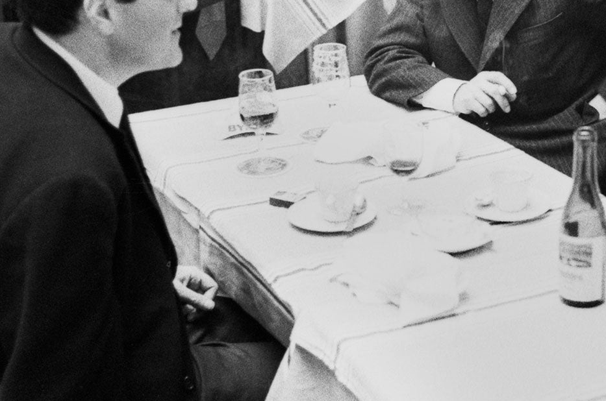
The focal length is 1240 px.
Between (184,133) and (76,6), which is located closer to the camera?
(76,6)

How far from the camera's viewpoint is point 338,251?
217 cm

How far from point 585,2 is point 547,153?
41 centimetres

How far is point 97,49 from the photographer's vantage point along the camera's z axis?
210cm

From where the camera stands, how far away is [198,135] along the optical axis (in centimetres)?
286

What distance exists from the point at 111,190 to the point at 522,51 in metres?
1.65

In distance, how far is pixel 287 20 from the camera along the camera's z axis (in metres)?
4.91

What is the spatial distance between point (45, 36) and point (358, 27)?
10.7 feet

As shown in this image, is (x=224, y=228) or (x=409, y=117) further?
(x=409, y=117)

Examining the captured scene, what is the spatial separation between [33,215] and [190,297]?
27.4 inches

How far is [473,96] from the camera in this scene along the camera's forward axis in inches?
115

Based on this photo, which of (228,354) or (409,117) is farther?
(409,117)

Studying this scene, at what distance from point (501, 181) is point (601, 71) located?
43.2 inches

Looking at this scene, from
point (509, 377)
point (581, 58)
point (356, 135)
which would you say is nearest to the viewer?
point (509, 377)

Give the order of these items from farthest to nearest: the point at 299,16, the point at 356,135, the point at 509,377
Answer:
the point at 299,16 → the point at 356,135 → the point at 509,377

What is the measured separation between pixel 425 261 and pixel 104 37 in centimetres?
65

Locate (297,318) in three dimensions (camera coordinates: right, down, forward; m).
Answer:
(-0.01, 0.18, 1.96)

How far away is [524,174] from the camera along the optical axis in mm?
2437

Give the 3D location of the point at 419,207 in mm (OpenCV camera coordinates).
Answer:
(218, 13, 2327)

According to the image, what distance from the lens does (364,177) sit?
2.52 m

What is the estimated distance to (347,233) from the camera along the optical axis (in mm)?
2241

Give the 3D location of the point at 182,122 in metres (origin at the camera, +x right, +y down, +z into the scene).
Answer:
(-0.28, -0.19, 2.97)

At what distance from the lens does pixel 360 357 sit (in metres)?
1.79
